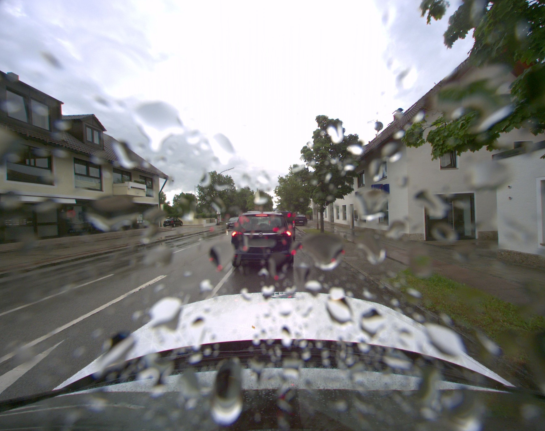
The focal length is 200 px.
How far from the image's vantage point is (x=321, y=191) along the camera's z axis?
539 inches

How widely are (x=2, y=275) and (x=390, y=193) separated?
53.8ft

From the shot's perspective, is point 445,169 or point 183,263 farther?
point 445,169

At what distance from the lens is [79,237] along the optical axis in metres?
14.2

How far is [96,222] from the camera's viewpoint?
24.9 m

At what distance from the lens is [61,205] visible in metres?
13.9

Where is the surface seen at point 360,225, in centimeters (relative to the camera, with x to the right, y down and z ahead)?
(747, 83, 1720)

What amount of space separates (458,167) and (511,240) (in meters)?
6.06

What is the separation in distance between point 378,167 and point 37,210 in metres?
21.4

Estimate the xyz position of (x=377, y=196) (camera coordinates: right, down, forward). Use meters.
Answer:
(7.18, -1.32, 13.81)

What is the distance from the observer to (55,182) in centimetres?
1364

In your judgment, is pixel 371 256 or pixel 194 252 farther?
pixel 194 252

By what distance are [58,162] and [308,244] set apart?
56.0ft

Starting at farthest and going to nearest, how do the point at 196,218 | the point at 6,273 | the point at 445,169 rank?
the point at 196,218 → the point at 445,169 → the point at 6,273

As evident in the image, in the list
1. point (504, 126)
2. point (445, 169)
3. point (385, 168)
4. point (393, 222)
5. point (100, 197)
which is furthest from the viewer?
point (100, 197)

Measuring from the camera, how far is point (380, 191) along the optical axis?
1238cm

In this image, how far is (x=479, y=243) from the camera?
391 inches

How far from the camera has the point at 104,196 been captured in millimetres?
17268

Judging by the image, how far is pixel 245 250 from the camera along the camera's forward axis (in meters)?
5.44

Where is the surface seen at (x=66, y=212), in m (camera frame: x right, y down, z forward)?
(-13.92, -0.19, 14.18)

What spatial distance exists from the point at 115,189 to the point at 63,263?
476 inches

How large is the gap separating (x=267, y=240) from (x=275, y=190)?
36.1 metres
